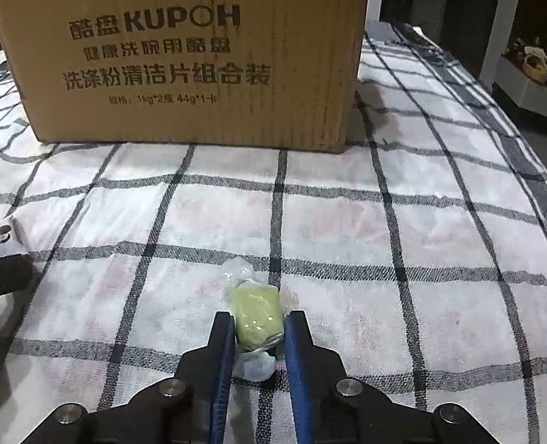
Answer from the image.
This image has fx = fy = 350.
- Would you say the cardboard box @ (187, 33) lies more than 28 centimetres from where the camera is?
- No.
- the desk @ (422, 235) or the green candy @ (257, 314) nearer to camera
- The green candy.
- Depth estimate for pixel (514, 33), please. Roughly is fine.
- 163 centimetres.
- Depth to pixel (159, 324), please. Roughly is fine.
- 13 centimetres.
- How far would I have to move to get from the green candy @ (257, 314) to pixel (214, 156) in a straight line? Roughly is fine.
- 12 centimetres.
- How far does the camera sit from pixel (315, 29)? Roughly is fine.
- 16 centimetres.
